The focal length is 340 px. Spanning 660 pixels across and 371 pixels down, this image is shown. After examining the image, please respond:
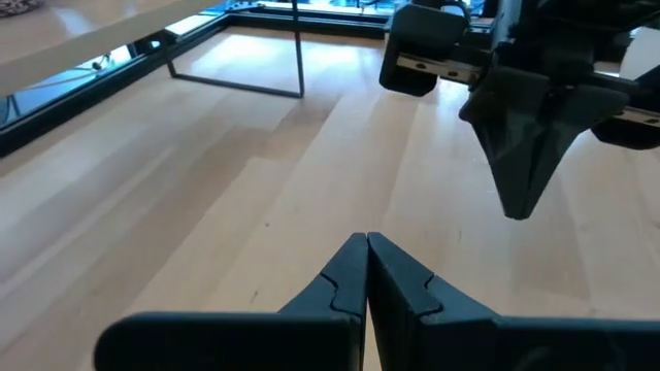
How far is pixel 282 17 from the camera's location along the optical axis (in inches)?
24.99

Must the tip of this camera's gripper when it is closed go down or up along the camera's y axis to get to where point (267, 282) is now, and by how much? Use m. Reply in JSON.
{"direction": "down", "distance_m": 0.045}

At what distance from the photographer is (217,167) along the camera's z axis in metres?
0.323

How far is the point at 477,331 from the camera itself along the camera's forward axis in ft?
0.125

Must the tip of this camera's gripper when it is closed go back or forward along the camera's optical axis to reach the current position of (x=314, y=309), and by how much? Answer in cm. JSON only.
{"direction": "back", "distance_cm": 5.0}

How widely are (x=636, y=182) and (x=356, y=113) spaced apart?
277 millimetres

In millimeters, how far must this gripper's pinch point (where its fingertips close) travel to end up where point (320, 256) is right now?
139

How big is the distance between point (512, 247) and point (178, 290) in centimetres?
23.9

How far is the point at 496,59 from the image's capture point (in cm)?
18.7

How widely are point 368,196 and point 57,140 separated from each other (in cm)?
34.8

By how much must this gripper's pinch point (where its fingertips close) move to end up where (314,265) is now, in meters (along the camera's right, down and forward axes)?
(-0.024, 0.035, 0.128)

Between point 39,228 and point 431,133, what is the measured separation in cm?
36.8

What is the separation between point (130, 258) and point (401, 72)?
233 millimetres

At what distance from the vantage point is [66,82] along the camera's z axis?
422 millimetres

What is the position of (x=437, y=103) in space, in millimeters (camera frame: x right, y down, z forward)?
(129, -105, 409)

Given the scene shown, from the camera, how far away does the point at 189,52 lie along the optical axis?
558 millimetres

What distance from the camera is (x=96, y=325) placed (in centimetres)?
20.6

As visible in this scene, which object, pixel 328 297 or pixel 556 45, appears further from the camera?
pixel 556 45

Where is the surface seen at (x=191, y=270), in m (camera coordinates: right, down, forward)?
(-0.101, 0.058, 0.235)

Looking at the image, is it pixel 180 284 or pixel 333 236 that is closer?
pixel 180 284

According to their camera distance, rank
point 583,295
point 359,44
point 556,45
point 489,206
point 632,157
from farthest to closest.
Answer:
point 359,44
point 632,157
point 489,206
point 583,295
point 556,45

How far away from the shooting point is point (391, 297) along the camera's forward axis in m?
0.072

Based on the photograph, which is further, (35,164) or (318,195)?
(35,164)

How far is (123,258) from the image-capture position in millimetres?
244

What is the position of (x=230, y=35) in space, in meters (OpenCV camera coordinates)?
(-0.190, -0.284, 0.614)

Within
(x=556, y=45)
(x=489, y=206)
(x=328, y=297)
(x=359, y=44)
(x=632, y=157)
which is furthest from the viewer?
(x=359, y=44)

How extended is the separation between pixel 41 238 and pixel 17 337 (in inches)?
3.38
